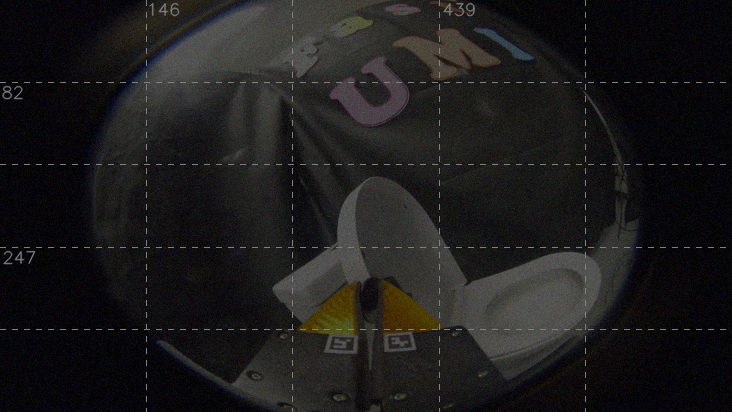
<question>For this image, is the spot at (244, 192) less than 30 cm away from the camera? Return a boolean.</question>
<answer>False</answer>
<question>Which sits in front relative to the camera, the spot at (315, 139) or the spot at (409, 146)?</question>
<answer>The spot at (409, 146) is in front.</answer>
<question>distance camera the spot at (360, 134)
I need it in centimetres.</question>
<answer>The spot at (360, 134) sits about 80.4 cm away.</answer>
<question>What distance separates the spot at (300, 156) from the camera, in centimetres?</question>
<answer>About 88.9 cm.</answer>
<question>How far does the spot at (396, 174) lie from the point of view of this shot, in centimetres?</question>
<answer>It's about 79.7 cm away.</answer>
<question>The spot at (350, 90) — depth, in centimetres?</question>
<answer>The camera is 72.8 cm from the spot at (350, 90).</answer>
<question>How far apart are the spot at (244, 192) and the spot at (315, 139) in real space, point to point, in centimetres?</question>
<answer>Approximately 47.2 cm.</answer>
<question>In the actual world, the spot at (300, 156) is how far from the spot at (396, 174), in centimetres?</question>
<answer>Roughly 50.8 cm in a straight line.</answer>
